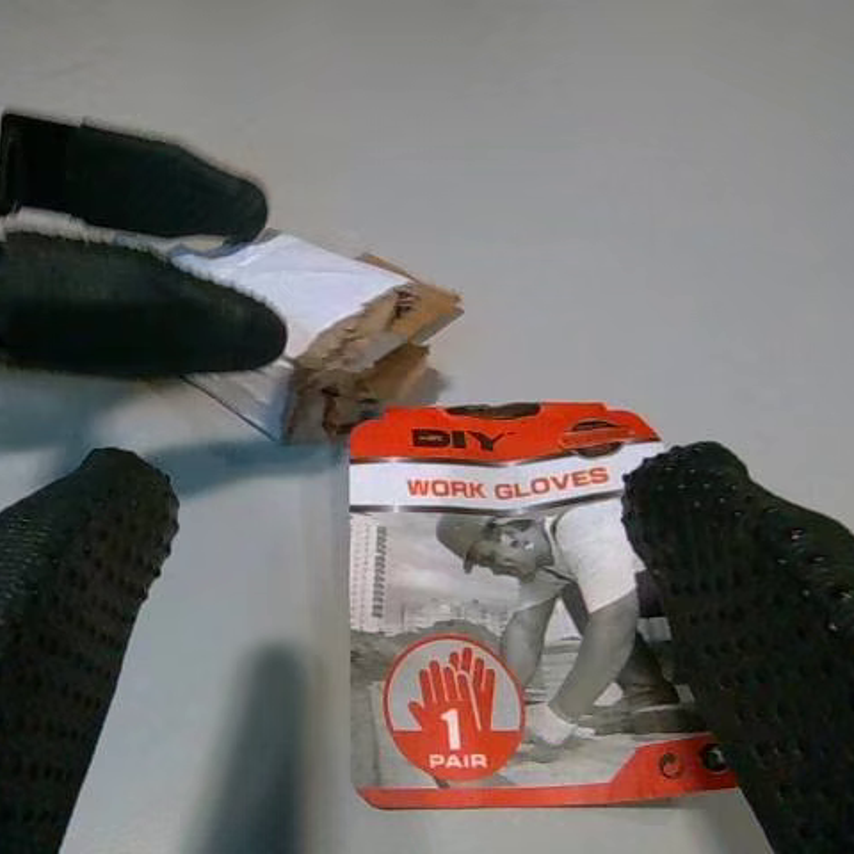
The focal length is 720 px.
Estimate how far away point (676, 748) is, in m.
0.111
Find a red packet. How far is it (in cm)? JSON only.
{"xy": [515, 680], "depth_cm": 12.1}
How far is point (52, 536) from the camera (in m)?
0.072
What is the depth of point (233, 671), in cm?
13.4
